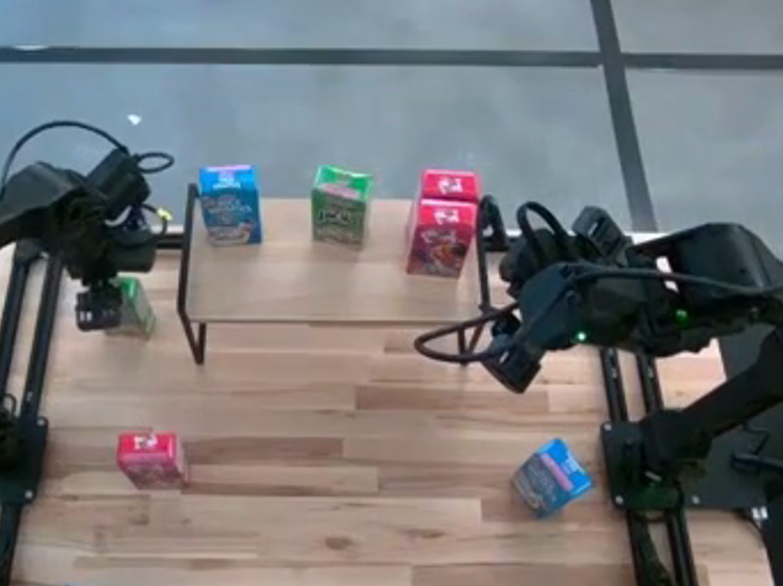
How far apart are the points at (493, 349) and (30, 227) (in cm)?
49.9
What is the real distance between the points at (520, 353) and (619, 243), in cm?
14.3
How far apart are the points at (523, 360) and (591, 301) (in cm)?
14.3
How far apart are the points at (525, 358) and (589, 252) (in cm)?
11.6
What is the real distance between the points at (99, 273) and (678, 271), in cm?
68.3
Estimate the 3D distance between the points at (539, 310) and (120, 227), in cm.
59.0
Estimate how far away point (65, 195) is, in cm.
78.6
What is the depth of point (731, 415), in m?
0.794
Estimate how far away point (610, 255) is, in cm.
67.1
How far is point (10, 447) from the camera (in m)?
0.964
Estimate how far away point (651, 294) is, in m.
0.536
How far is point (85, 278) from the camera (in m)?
0.956
